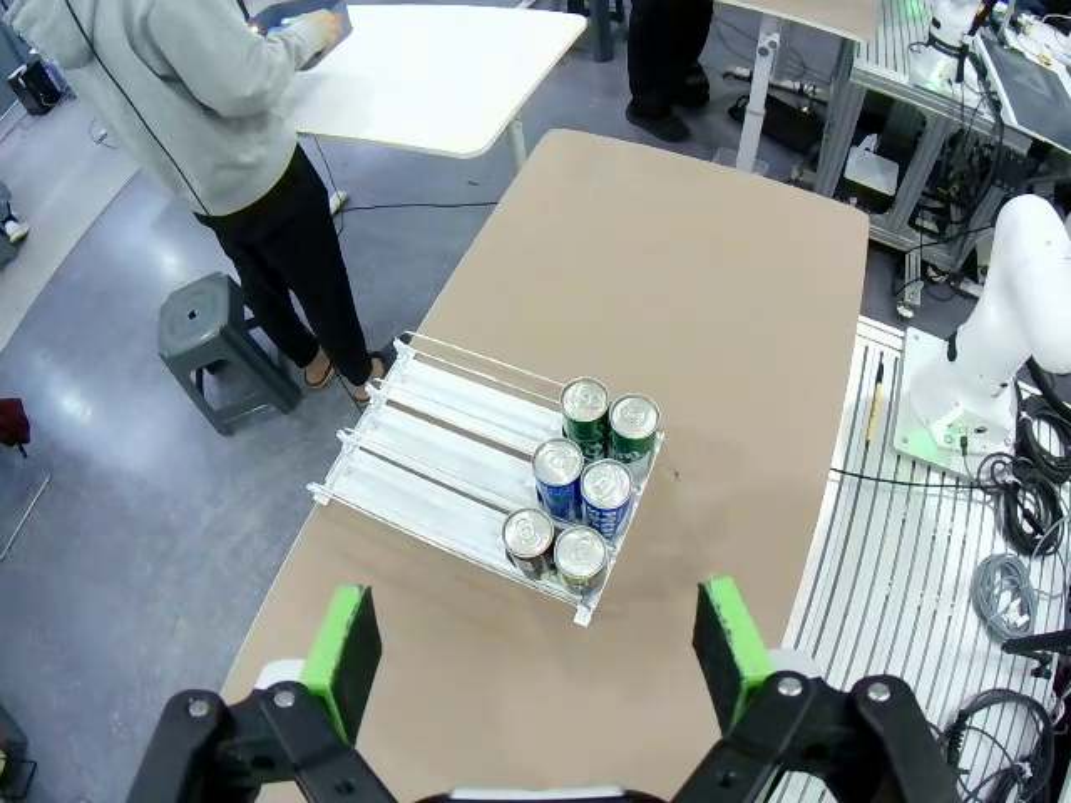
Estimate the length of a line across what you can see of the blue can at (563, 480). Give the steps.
True size ~ 4.1 cm
Endpoints: (536, 480), (578, 480)
Size in the image = 578 - 536 = 42 px
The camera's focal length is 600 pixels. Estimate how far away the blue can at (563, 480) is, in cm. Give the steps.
Distance from the camera = focal length * true size / size in the image = 600 * 4.1 / 42 = 58.6 cm
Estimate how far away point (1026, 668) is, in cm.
65.0
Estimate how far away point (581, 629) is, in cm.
64.7
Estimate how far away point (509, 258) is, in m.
0.892
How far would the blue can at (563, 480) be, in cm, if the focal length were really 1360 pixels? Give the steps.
Distance from the camera = focal length * true size / size in the image = 1360 * 4.1 / 42 = 132.8 cm
